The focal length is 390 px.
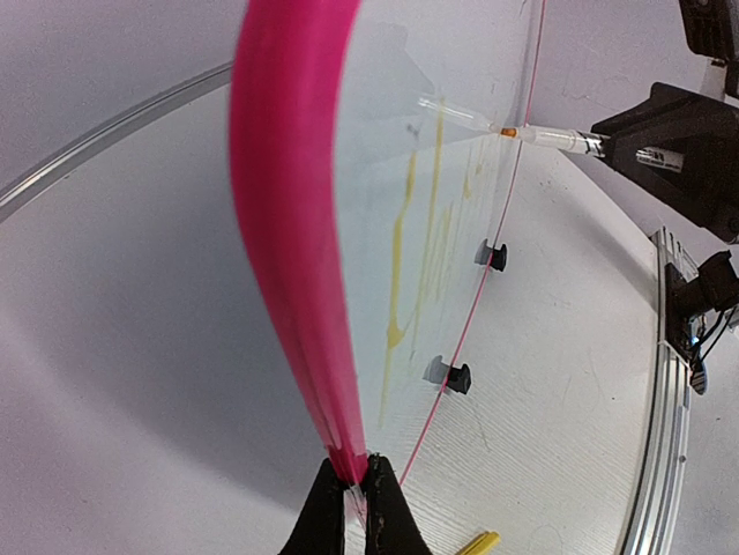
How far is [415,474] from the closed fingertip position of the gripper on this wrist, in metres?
0.223

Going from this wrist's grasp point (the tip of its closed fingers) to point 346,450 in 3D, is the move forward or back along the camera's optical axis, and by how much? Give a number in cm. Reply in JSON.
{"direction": "back", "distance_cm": 2.2}

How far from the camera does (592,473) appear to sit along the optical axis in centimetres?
33.3

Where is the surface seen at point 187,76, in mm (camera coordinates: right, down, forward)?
(-219, -246, 428)

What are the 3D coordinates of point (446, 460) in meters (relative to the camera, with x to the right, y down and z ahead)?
(0.072, 0.158, 0.296)

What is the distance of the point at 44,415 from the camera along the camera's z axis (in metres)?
0.208

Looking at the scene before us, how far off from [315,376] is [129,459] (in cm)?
24.8

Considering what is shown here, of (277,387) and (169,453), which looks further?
(277,387)

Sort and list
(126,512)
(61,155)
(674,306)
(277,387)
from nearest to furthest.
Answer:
(126,512), (277,387), (61,155), (674,306)

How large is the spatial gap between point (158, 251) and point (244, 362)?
4.78 inches

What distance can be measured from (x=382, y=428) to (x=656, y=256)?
66.8cm

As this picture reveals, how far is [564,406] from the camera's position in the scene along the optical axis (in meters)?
0.363

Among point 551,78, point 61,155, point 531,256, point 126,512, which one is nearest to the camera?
point 126,512

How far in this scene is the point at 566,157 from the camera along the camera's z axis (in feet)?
2.128

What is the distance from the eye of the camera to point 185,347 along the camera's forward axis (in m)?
0.276

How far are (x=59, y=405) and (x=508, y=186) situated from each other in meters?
0.568

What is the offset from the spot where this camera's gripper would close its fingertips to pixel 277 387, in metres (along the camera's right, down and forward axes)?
(-0.062, 0.037, 0.191)

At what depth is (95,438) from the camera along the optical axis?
0.217 m

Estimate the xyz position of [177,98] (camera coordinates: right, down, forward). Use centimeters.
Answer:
(-21.7, -20.4, 40.4)

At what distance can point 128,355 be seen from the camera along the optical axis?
0.840 ft

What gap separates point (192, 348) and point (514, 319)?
12.51 inches

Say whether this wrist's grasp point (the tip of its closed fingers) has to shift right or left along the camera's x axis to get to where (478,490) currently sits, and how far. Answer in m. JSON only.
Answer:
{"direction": "right", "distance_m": 0.101}

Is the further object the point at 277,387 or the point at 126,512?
the point at 277,387

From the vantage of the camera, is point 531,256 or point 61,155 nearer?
point 61,155

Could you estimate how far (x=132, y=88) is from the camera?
36.6 cm

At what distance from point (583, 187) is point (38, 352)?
78.2 centimetres

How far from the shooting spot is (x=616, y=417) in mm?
381
